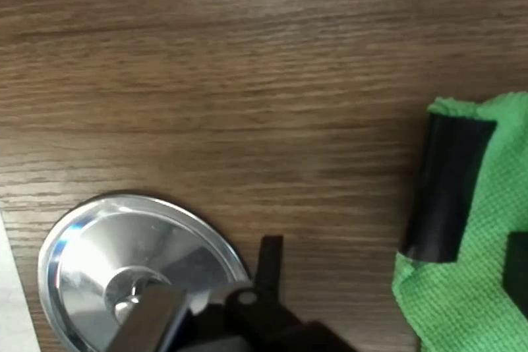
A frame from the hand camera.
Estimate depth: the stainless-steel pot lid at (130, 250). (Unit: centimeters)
Depth: 21.5 cm.

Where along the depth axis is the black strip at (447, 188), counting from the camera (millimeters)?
Estimated at 169 mm.

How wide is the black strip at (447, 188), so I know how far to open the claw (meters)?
0.020 m, roughly.

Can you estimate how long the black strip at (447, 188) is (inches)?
About 2.1 in, I think.

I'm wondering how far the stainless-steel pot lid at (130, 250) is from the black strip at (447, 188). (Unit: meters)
0.139 m

